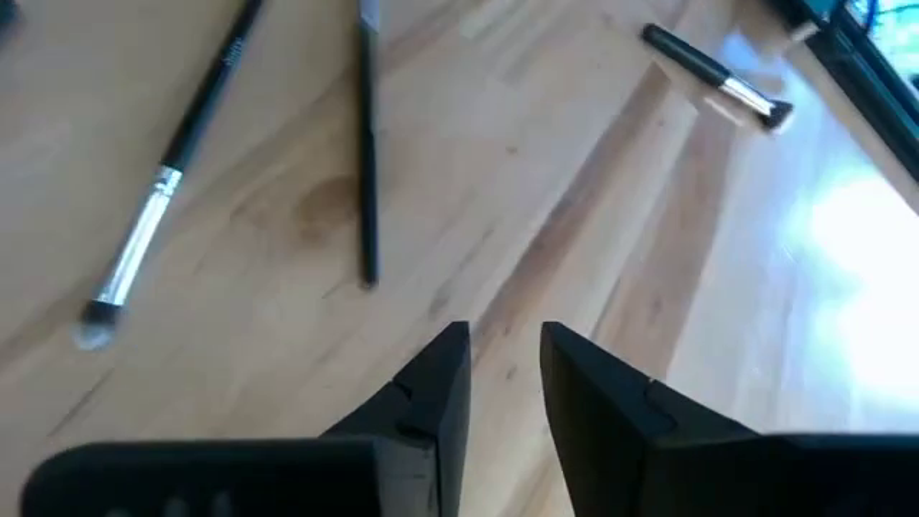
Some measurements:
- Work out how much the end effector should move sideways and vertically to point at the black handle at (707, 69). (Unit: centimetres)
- 14.7 centimetres right, 6.5 centimetres up
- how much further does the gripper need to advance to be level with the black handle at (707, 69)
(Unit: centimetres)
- 23.6 centimetres
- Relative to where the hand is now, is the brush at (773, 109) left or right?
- right
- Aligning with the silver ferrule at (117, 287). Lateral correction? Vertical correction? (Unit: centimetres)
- 10.4 centimetres left, 0.5 centimetres up
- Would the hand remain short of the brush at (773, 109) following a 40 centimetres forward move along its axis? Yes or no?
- no
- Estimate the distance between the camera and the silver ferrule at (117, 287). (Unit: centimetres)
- 12.2 centimetres
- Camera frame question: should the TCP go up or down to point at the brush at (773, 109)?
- up
